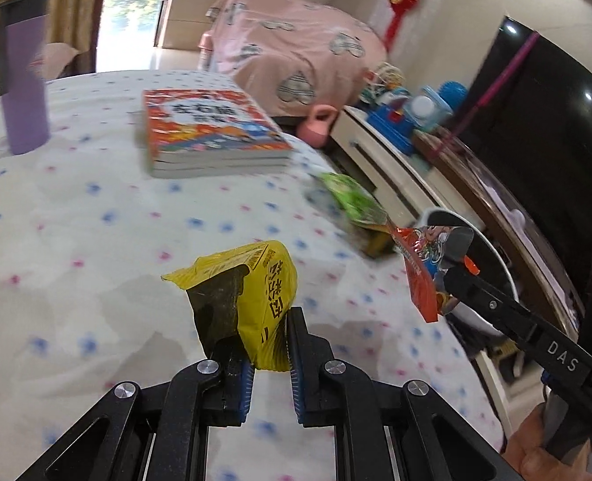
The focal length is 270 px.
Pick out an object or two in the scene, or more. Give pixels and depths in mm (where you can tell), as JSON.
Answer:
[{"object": "orange wrapper", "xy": [417, 261], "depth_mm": 146}, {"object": "bin", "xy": [501, 266], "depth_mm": 347}, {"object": "dotted white tablecloth", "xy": [60, 221], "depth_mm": 165}, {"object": "crumpled yellow wrapper", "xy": [257, 288]}]

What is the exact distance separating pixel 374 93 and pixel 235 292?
1.533 meters

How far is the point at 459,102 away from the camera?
978 millimetres

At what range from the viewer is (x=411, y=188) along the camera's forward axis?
1.054m

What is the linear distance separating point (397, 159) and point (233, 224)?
105.5 cm

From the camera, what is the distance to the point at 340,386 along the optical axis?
7.1 cm

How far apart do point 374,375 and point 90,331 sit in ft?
0.679

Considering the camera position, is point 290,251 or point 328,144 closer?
point 290,251

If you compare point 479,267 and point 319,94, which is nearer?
point 479,267

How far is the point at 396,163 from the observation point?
3.636ft

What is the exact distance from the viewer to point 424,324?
0.240 meters

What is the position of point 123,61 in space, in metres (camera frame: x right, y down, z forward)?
(-1.667, -1.841, 1.891)

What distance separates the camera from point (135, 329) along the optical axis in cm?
14.7

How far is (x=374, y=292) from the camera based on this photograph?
0.803 feet

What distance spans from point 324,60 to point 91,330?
58.36 inches

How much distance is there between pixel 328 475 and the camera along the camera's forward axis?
12.5cm

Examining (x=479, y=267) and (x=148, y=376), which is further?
(x=479, y=267)

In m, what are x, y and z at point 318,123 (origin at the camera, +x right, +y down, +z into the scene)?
(0.136, -0.655, 1.438)
